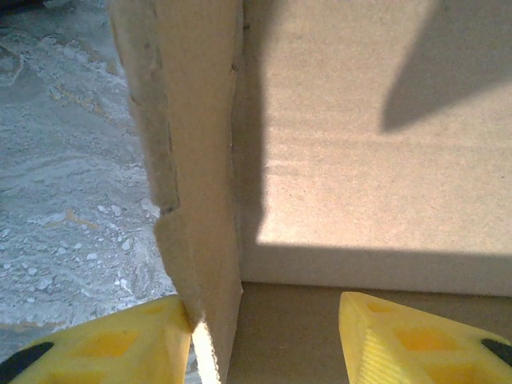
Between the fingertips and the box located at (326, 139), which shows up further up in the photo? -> The box located at (326, 139) is further up in the photo.
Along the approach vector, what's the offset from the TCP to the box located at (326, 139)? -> That'd be 6.8 cm.
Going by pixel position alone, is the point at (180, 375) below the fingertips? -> Yes.
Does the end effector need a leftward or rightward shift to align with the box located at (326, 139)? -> Looks like right.
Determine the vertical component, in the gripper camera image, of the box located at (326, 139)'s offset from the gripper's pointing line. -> Move 3.3 cm up.
